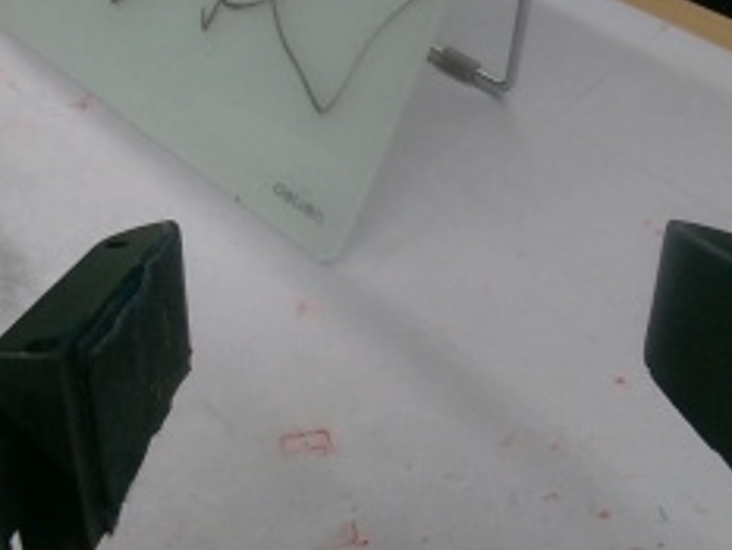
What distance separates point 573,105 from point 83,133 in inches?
8.47

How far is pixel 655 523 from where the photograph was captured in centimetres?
18.4

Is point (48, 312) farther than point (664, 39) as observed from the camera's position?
No

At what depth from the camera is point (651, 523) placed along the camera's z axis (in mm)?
184

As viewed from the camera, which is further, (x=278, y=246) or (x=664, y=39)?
(x=664, y=39)

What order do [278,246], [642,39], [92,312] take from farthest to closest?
[642,39] > [278,246] > [92,312]

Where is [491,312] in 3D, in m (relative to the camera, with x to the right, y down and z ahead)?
(0.041, 0.012, 0.224)

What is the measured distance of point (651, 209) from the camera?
0.896ft

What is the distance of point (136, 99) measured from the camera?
0.26 meters

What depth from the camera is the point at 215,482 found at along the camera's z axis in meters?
0.17

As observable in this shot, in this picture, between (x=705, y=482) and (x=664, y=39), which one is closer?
(x=705, y=482)

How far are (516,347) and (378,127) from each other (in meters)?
0.08

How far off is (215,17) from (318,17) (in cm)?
4.3

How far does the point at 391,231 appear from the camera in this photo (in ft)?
0.80

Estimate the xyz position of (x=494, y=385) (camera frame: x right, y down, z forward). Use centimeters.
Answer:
(3.8, 3.3, 20.6)

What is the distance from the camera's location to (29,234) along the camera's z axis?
0.715ft

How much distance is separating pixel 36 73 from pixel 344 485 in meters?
0.21

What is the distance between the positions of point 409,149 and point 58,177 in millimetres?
133

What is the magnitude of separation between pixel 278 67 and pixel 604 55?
212 millimetres

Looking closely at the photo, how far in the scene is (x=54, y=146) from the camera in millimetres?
247

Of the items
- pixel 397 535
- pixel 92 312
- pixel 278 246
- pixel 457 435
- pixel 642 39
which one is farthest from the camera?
pixel 642 39

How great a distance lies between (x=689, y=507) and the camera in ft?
0.62

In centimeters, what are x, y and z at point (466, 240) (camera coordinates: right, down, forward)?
(3.6, -1.3, 24.5)
